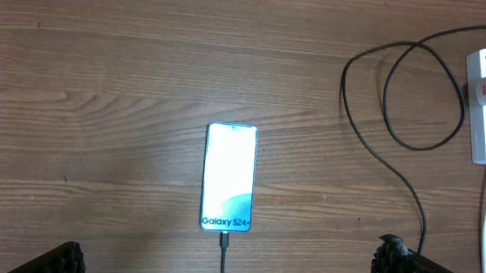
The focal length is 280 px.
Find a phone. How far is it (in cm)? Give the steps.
Pixel: (229, 169)
Edge pixels: (224, 231), (232, 124)
Apparent size = √((232 − 224)² + (231 − 124)²) = 107 px
Actual size ≈ 15.7 cm
Distance = focal length × actual size / apparent size = 280 × 15.7 / 107 = 41.1 cm
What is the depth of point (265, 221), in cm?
43.2
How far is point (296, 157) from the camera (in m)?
0.45
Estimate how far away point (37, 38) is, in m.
0.39
